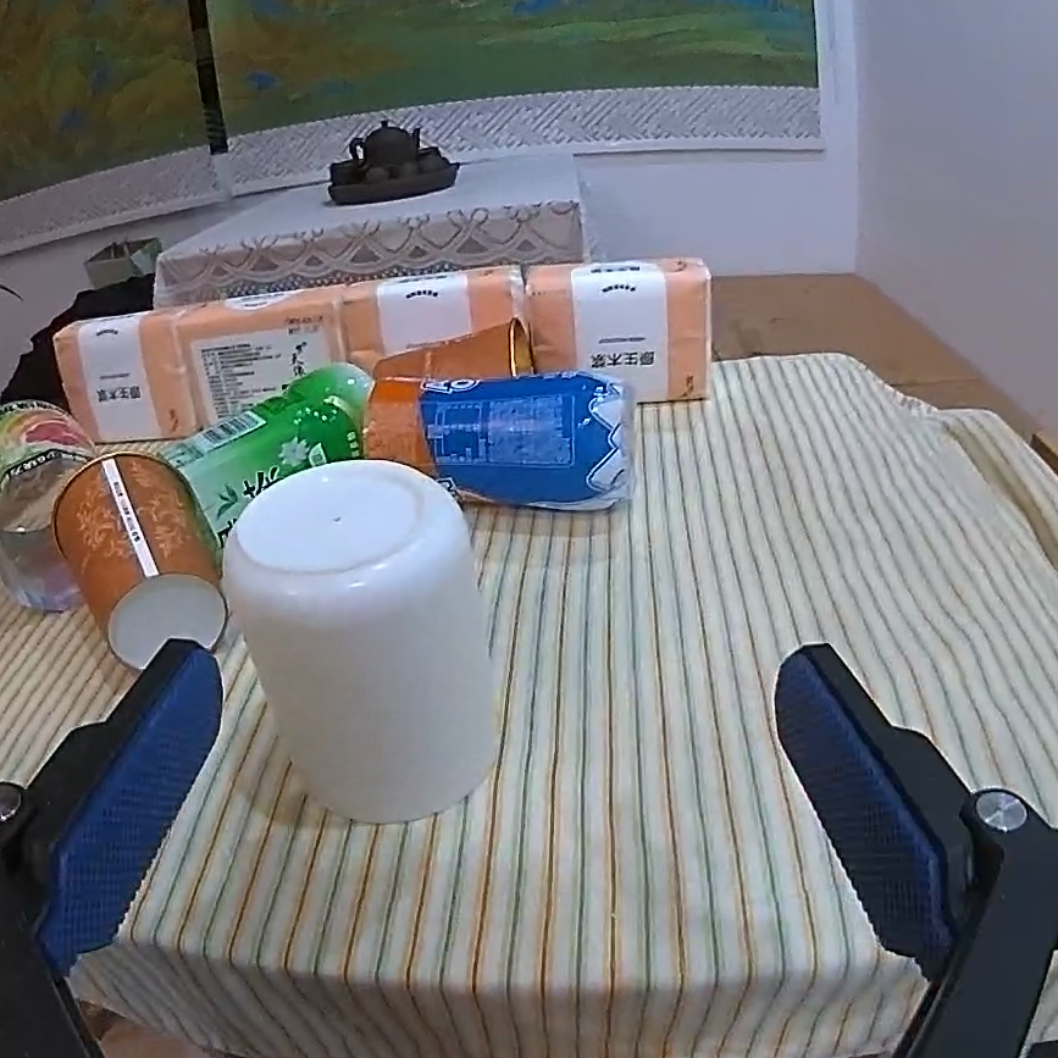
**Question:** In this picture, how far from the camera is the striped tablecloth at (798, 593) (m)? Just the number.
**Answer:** 0.296

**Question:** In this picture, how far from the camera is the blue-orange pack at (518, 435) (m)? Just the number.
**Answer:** 0.342

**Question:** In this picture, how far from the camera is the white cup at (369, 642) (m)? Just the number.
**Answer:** 0.187

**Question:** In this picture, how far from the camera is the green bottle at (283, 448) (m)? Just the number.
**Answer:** 0.358

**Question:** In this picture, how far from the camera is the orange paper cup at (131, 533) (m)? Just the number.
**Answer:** 0.278

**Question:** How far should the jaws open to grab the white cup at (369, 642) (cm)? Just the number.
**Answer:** 6.9

